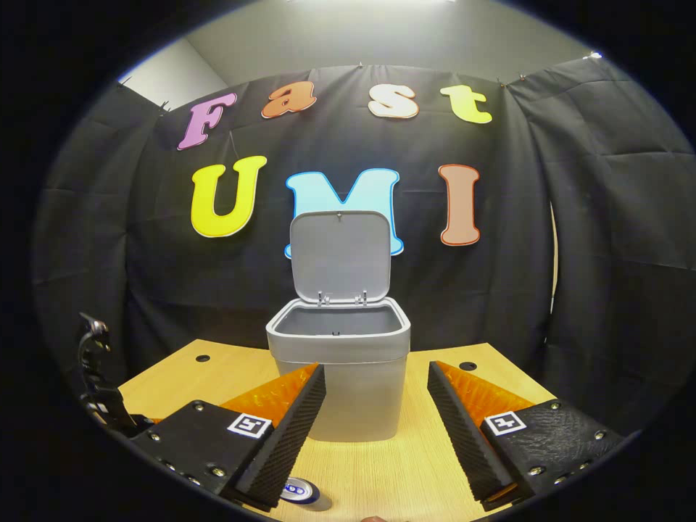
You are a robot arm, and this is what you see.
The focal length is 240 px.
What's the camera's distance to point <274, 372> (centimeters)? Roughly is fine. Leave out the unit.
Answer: 59
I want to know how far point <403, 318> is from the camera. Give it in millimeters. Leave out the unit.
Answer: 327
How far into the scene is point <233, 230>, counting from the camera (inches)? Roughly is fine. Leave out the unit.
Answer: 27
